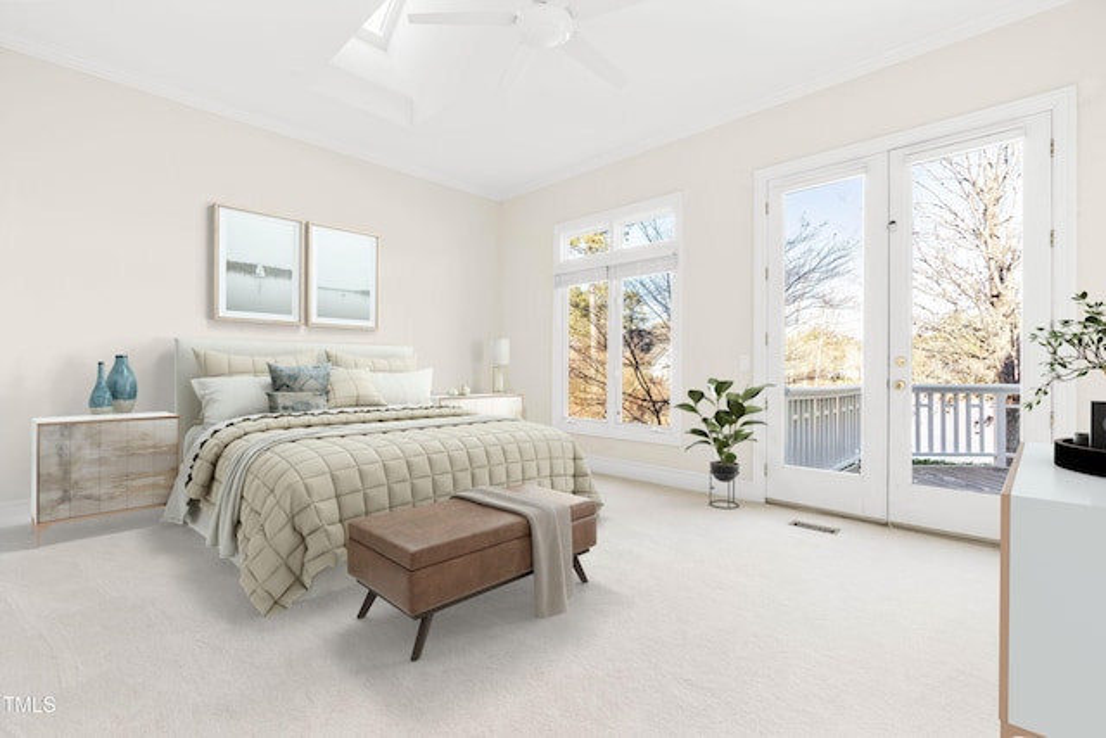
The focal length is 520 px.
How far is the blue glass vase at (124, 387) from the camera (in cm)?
341.4
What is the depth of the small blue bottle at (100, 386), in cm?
334.6
